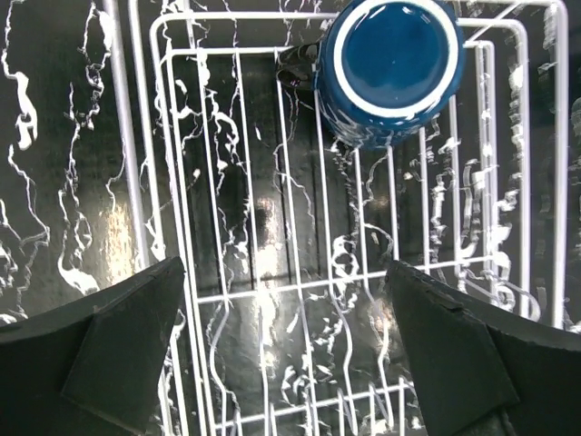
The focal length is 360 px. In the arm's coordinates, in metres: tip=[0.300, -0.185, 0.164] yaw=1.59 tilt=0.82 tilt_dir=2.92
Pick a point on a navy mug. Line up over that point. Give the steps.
Navy mug: at (388, 59)
Going straight down, the gripper lands at: (243, 229)
Gap right in the image ~ 0.070 m
Gap up in the image ~ 0.110 m
Image right, in the arm's axes = (cos(yaw), sin(yaw)) = (cos(1.59), sin(1.59)) = (-0.019, 1.000)
Image up, in the arm's axes = (-sin(yaw), cos(yaw)) = (-1.000, -0.019)
Move = gap right * image right + gap up * image up = 0.070 * (-0.019, 1.000) + 0.110 * (-1.000, -0.019) = (-0.111, 0.068) m
New position = tip + move = (0.300, -0.185) + (-0.111, 0.068) = (0.189, -0.117) m
Distance to move = sqrt((-0.111)**2 + 0.068**2) = 0.130 m
Lined up already (within 0.02 m)? 0.130 >= 0.02, so no
